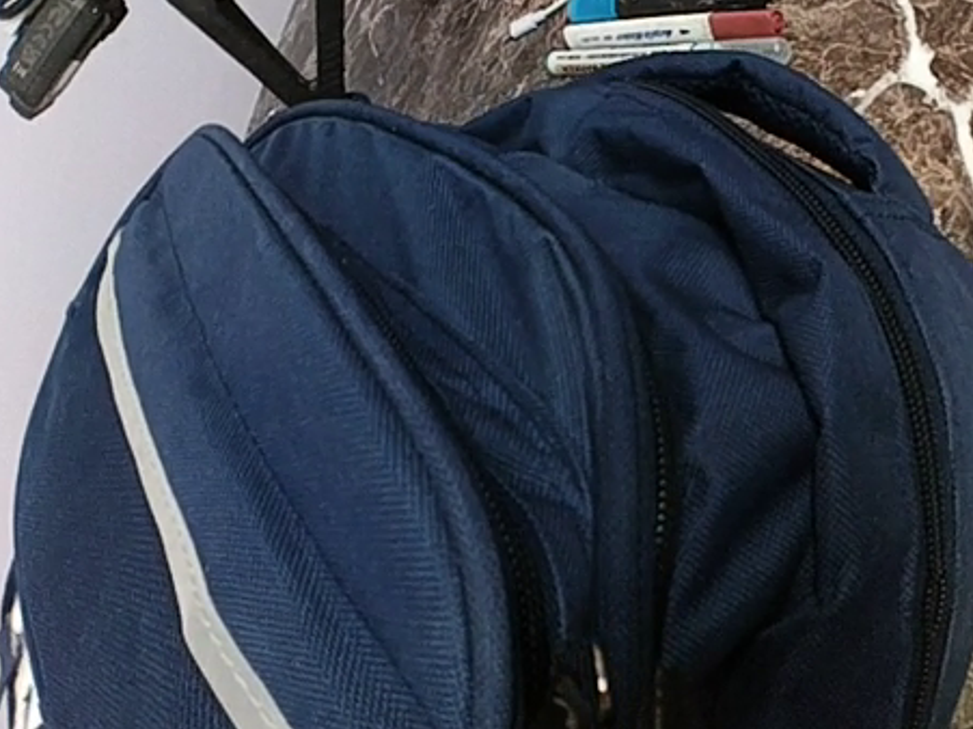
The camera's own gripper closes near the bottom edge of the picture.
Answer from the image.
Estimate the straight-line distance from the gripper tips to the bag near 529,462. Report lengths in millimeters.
40
